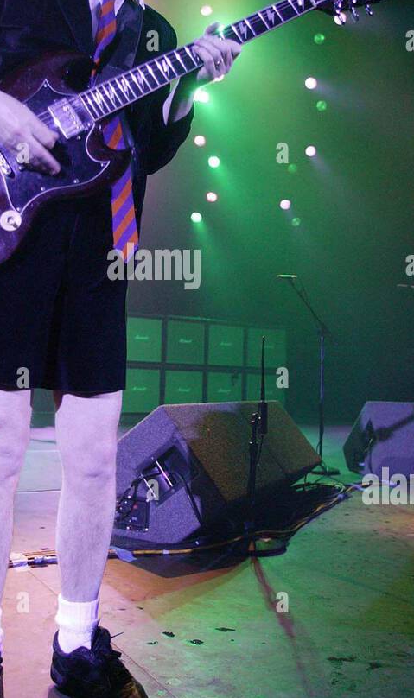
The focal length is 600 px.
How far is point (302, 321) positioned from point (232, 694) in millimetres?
11451

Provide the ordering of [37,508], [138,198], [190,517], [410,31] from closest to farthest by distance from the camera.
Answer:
[138,198] < [190,517] < [37,508] < [410,31]

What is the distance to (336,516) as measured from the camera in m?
4.20

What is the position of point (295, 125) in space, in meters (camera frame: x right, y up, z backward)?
(1.55, 3.99, -10.59)

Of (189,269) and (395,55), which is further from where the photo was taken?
(189,269)

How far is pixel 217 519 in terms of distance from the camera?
3.13 meters

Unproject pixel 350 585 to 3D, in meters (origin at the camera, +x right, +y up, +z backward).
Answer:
(0.63, -1.05, -2.83)

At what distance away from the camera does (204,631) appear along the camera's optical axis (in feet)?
7.26

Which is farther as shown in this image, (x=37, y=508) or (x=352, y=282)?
(x=352, y=282)

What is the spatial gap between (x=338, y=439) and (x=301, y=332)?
14.9 ft

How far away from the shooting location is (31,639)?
200cm

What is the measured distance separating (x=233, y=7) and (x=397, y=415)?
7.18 metres

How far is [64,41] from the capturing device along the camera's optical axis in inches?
60.3

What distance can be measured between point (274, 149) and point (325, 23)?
7.99 feet

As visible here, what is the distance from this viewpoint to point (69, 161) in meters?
1.47

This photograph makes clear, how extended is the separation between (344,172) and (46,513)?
9.36 metres

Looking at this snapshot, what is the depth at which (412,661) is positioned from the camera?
2.10m

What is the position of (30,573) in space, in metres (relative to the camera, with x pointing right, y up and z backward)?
(-0.78, -0.98, -2.65)

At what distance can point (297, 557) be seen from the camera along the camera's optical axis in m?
3.21

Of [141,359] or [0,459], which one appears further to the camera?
[141,359]

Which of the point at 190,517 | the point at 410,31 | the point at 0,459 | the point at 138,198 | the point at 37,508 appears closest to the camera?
the point at 0,459

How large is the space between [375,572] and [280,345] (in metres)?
8.44

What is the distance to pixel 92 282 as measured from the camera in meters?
1.58
